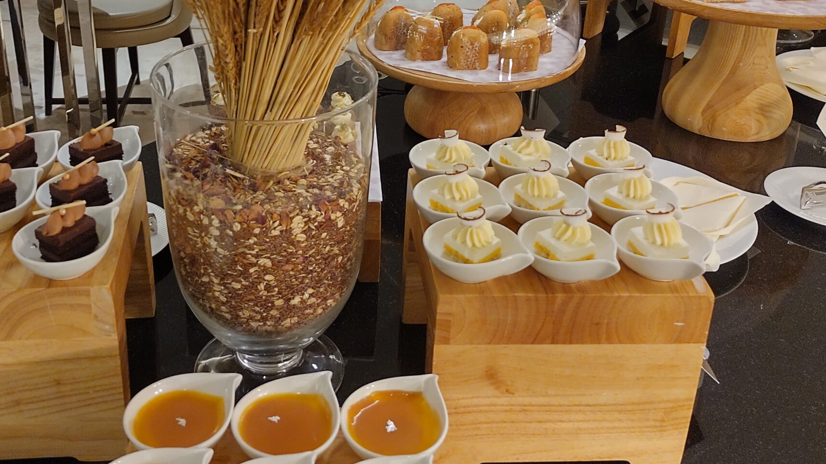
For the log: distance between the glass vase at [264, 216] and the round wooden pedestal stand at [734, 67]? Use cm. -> 82.2 centimetres.
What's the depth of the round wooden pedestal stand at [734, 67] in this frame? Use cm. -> 144.9 centimetres.
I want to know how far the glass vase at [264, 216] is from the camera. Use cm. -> 87.3 centimetres.
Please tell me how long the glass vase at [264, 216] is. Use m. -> 0.273 metres.
